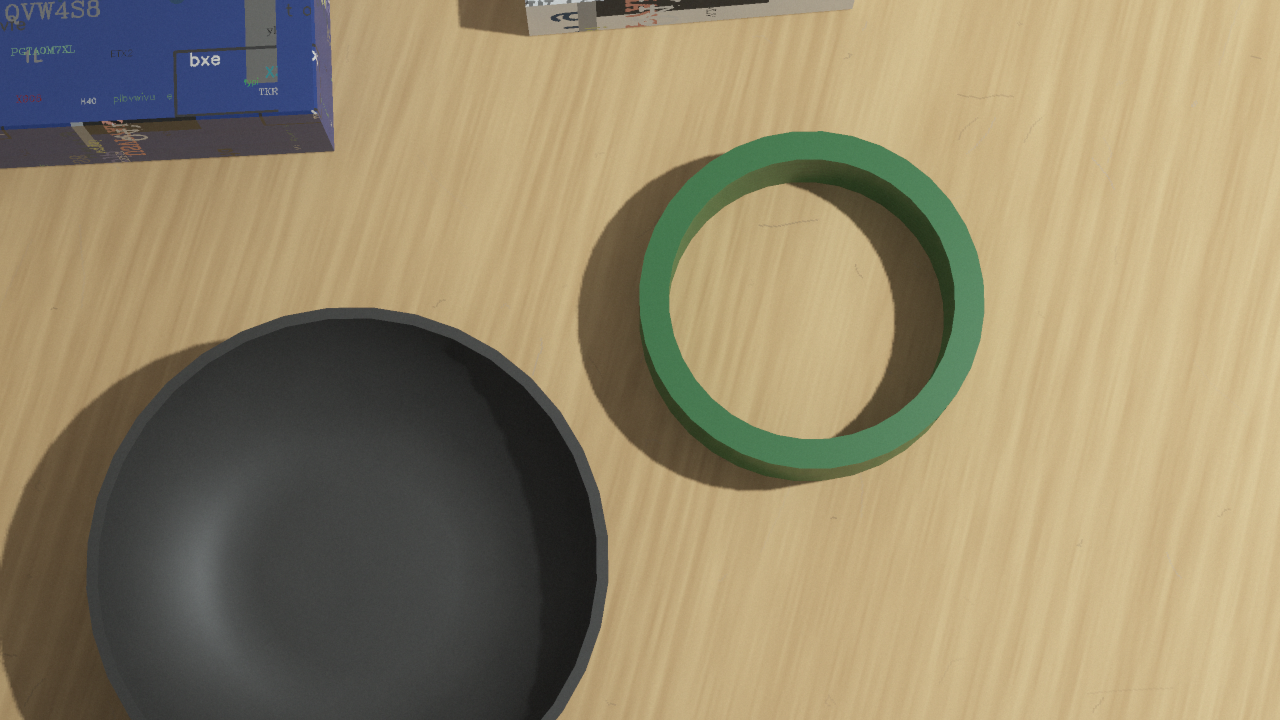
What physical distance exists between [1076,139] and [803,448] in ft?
0.402

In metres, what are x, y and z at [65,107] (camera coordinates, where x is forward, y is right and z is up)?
(0.640, -0.151, 0.066)

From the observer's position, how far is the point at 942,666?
652 mm

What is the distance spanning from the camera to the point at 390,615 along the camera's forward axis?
650 mm

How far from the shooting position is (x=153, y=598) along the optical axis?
0.640 m

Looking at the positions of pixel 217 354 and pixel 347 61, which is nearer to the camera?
pixel 217 354

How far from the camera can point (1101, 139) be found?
67.9 centimetres

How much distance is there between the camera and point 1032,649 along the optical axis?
0.653m

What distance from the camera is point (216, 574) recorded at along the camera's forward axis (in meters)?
0.651

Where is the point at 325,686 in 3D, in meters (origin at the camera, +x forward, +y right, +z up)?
(0.647, -0.084, -0.087)

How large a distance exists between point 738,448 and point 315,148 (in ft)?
0.478

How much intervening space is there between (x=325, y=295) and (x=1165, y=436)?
0.765ft

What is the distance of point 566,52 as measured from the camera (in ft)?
2.241

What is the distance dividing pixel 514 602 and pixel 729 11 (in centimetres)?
17.4

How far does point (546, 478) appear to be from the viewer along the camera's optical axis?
2.111 feet

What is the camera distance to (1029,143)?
67.9 cm

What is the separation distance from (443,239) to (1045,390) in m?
0.171

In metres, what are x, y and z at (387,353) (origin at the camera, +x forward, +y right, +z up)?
(0.647, -0.067, 0.002)

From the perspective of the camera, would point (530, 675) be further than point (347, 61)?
No

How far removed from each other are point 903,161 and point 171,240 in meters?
0.202
